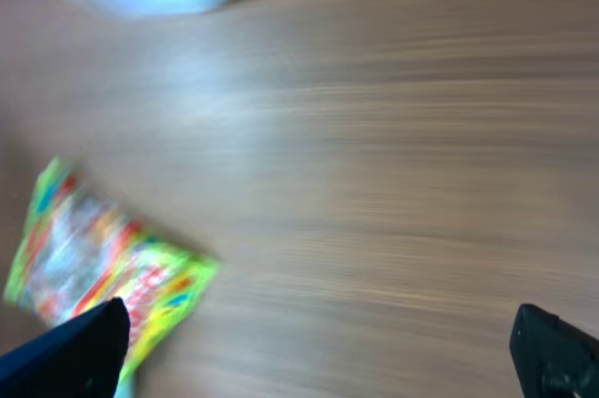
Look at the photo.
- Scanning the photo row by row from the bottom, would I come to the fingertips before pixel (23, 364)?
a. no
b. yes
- a.
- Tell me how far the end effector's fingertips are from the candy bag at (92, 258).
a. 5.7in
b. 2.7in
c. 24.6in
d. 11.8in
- d.
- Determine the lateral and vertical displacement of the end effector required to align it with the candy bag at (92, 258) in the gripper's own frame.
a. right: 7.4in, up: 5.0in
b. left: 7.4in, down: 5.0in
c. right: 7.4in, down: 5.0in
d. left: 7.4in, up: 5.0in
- b.
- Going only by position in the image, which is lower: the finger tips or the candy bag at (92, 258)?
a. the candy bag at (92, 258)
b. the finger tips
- b.
